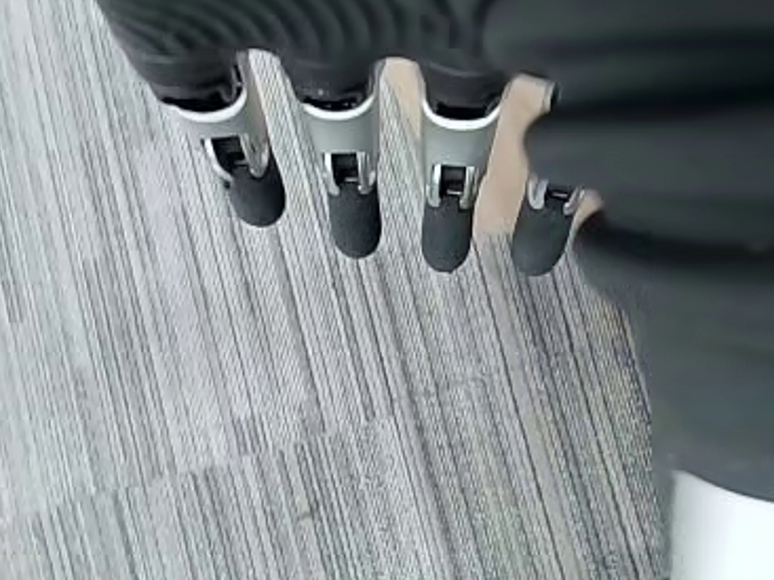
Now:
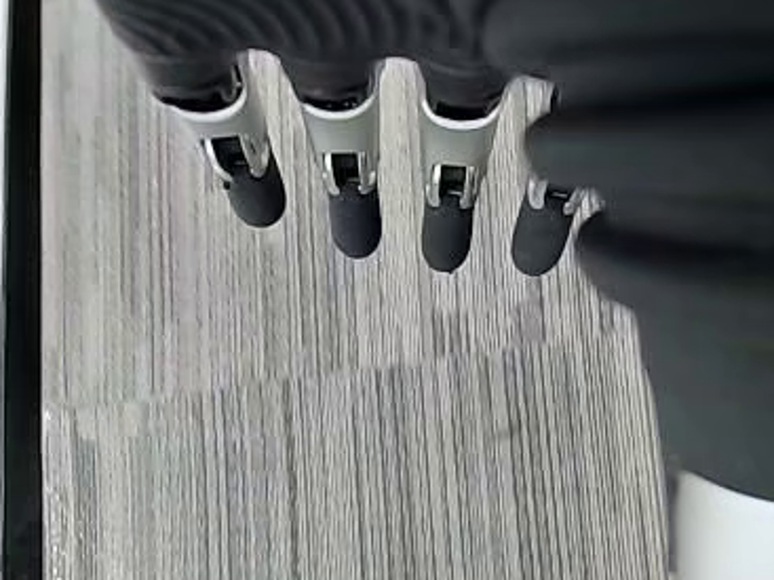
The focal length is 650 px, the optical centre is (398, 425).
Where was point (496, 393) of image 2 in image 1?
[295, 481]
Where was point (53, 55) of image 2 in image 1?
out of view
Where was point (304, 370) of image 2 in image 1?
[130, 480]
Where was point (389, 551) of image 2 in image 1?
out of view
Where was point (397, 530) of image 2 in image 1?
out of view
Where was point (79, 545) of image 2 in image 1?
out of view
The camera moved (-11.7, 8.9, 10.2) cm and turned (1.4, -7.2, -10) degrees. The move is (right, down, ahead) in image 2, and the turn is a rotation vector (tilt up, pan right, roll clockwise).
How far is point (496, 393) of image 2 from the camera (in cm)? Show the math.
Same point in image 1: (295, 481)
Lens distortion: small
Without the rotation = (295, 481) rotated by (-1.4, 7.2, 10) degrees = (368, 485)
Shift in x = 368 - 496 = -128 px
Pixels from centre = 368 - 398 = -30 px
Depth = (focal length * move right - pixels from centre * move ahead) / shift = (650 * (-11.7) - (-30) * 10.2) / (-128) = (-7605 - (-306)) / (-128) = -7299 / (-128) = 57.0 cm
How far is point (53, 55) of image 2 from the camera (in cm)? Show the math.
Same point in image 1: out of view, so can't triangulate
Depth ≈ 83.2 cm
